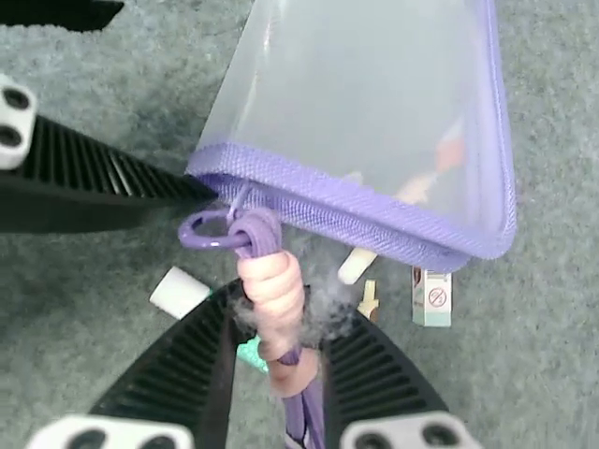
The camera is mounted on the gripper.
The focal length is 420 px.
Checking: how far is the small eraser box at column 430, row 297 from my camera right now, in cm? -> The small eraser box at column 430, row 297 sits about 23 centimetres away.
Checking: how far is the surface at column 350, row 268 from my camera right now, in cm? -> The surface at column 350, row 268 sits about 23 centimetres away.
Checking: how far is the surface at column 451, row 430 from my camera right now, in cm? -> The surface at column 451, row 430 sits about 7 centimetres away.
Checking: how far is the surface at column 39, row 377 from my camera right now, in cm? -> The surface at column 39, row 377 sits about 20 centimetres away.
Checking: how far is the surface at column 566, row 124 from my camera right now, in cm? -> The surface at column 566, row 124 sits about 28 centimetres away.
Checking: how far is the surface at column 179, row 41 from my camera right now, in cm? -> The surface at column 179, row 41 sits about 23 centimetres away.
